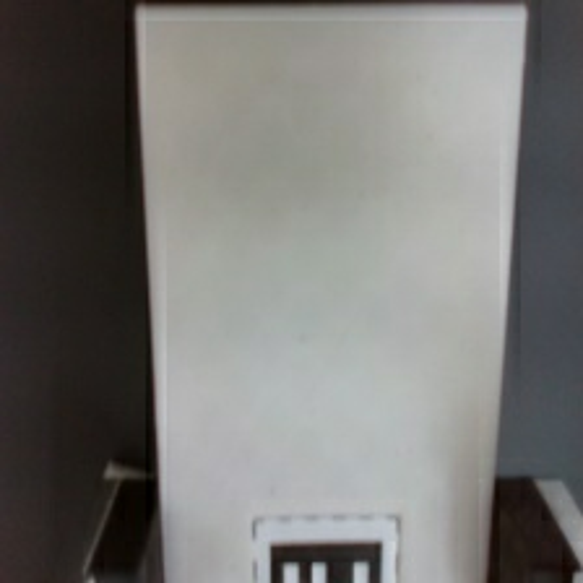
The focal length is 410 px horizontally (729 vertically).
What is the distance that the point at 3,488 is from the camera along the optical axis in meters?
0.137
